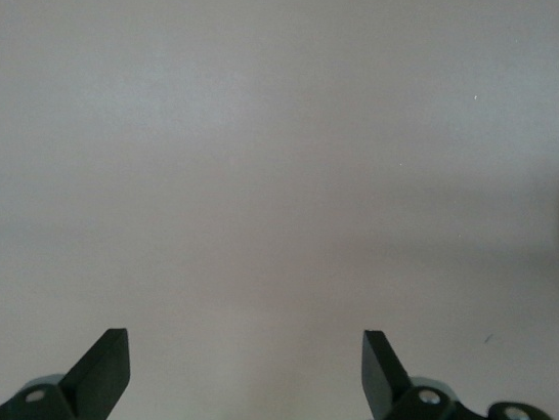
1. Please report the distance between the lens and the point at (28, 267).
The camera is 26.4 inches from the point at (28, 267).
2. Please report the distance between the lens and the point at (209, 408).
The camera is 27.5 inches from the point at (209, 408).
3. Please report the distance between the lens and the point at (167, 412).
The camera is 27.8 inches from the point at (167, 412).
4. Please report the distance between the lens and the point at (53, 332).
The camera is 27.2 inches from the point at (53, 332).
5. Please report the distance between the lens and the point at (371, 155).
The camera is 23.6 inches from the point at (371, 155).
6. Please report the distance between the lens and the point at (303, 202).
The camera is 24.4 inches from the point at (303, 202).
